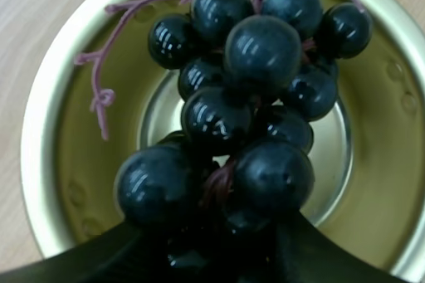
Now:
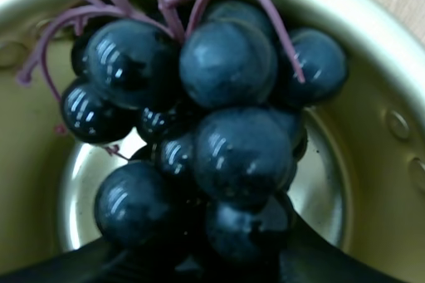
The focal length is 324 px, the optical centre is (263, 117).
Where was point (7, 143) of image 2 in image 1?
[125, 80]
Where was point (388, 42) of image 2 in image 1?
[392, 15]
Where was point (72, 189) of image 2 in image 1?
[151, 125]
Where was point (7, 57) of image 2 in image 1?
[146, 16]
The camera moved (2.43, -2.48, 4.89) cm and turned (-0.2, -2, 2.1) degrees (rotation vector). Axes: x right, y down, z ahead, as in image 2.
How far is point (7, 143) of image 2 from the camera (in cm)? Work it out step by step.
In image 1: (125, 80)
Lens distortion: small
Corrected for the turn = (125, 80) rotated by (0.2, 2, -2.1) degrees = (137, 84)
Parallax in x = 137 − 7 = 130 px
Pixels from centre = 137 − 263 = -126 px
Depth = (focal length × move right − pixels from centre × move ahead) / parallax = (324 × 2.43 − (-126) × 4.89) / 130 = (787.32 − (-616.14)) / 130 = 1403.46 / 130 = 10.8 cm
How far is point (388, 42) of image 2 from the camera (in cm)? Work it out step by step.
In image 1: (392, 15)
Lens distortion: small
Corrected for the turn = (392, 15) rotated by (0.2, 2, -2.1) degrees = (402, 7)
Parallax in y = 7 − 42 = -35 px
Pixels from centre = 7 − 117 = -110 px
Depth = (focal length × move down − pixels from centre × move ahead) / parallax = (324 × (-2.48) − (-110) × 4.89) / (-35) = (-803.52 − (-537.9)) / (-35) = -265.62 / (-35) = 7.6 cm
